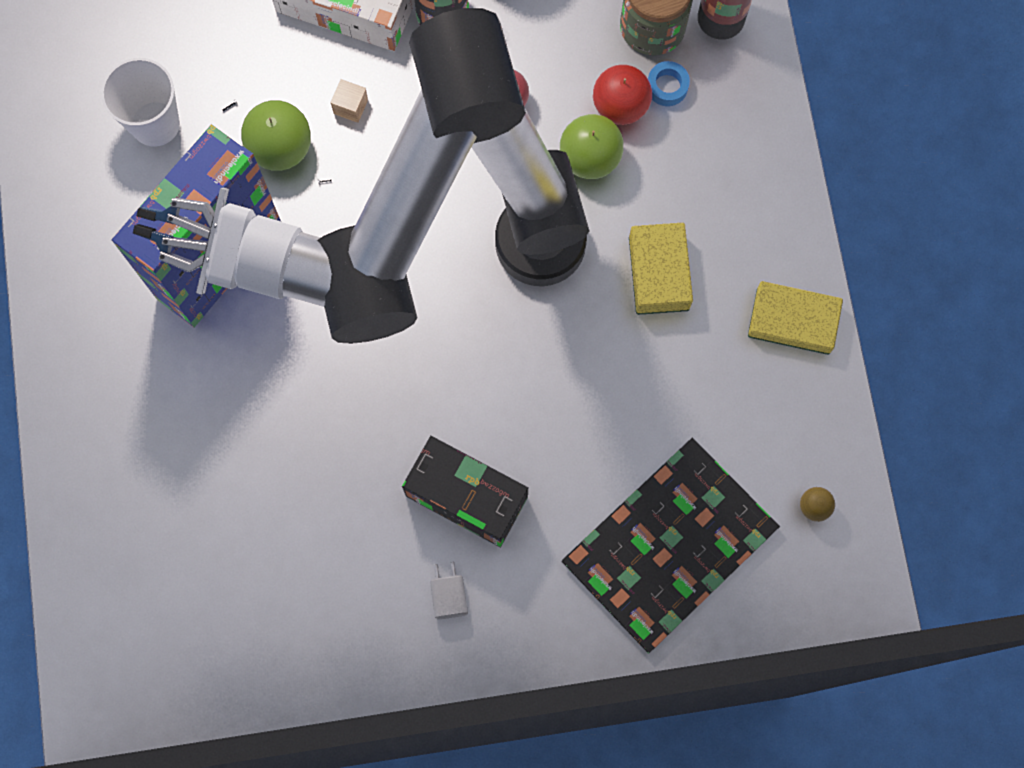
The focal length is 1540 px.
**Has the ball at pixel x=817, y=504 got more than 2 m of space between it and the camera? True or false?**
false

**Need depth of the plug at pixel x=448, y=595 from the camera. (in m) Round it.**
roughly 1.7 m

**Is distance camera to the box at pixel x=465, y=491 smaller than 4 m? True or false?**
true

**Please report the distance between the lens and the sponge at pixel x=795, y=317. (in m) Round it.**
roughly 1.8 m

